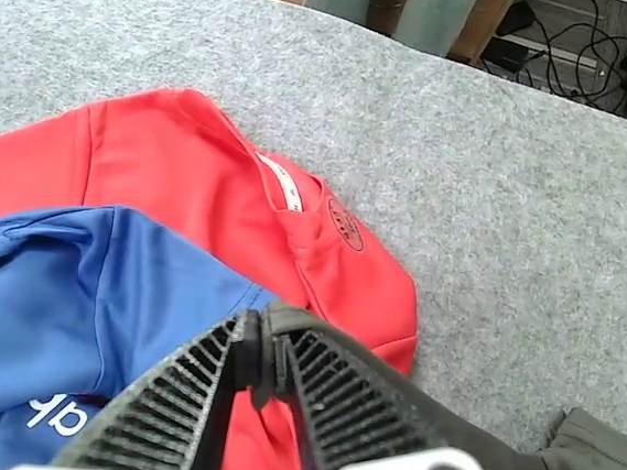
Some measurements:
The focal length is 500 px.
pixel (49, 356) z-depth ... 21.8 centimeters.
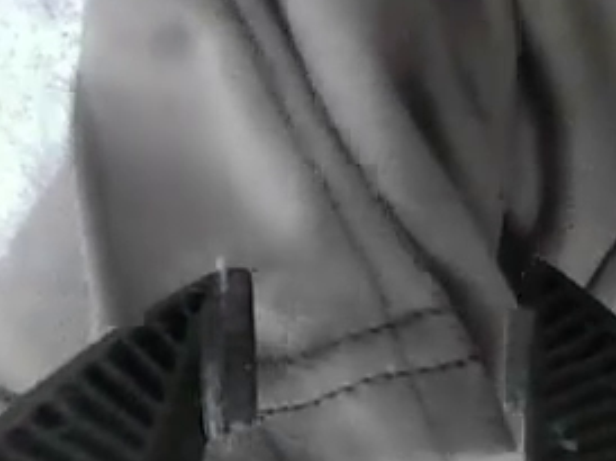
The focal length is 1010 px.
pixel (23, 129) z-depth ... 19.8 centimeters.
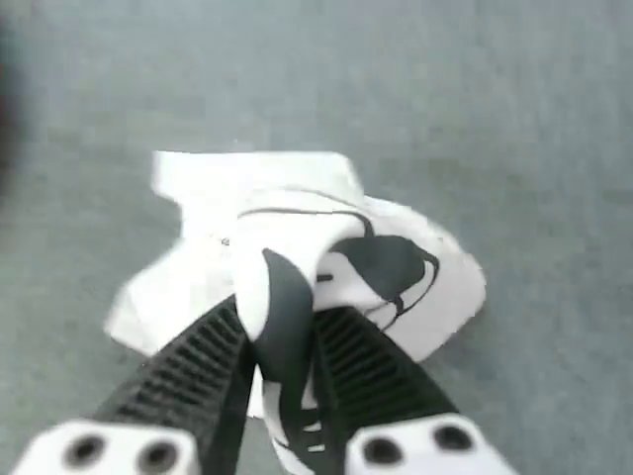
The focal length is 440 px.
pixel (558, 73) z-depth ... 24.4 centimeters.
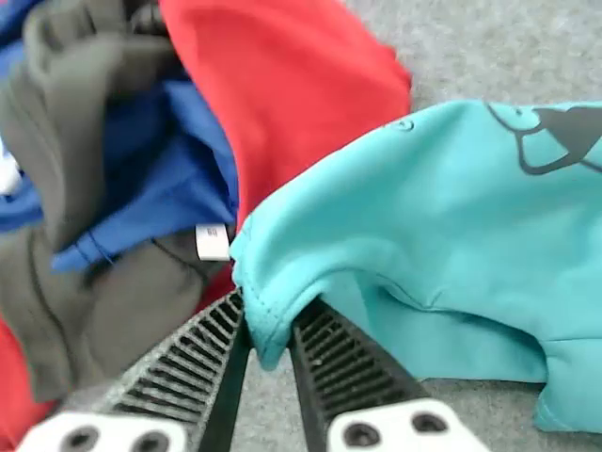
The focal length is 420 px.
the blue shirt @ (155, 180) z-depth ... 20.1 centimeters.
